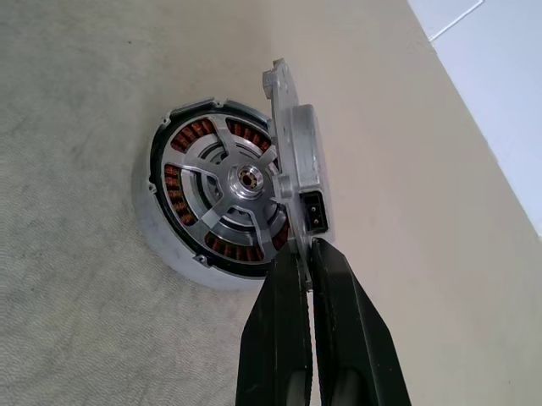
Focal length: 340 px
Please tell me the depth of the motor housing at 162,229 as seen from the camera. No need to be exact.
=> About 14 centimetres from the camera.
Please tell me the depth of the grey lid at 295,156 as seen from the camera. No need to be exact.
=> About 10 centimetres from the camera.
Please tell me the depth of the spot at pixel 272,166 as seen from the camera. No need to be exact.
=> About 16 centimetres from the camera.
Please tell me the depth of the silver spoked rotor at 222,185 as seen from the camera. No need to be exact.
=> About 14 centimetres from the camera.
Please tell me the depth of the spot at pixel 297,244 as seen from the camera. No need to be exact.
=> About 9 centimetres from the camera.
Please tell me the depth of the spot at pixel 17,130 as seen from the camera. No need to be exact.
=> About 14 centimetres from the camera.
